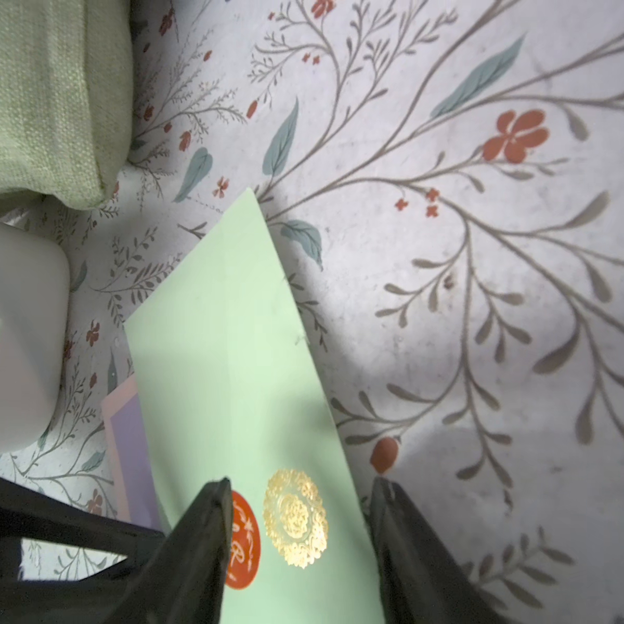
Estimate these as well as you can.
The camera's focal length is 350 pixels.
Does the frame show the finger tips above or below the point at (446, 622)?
above
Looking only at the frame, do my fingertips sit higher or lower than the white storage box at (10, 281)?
lower
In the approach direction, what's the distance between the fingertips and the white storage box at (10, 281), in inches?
5.6 inches
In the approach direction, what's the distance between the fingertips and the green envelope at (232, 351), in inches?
2.1 inches
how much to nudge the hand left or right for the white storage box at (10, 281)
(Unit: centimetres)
18.6 centimetres to the left
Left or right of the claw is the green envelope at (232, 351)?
left
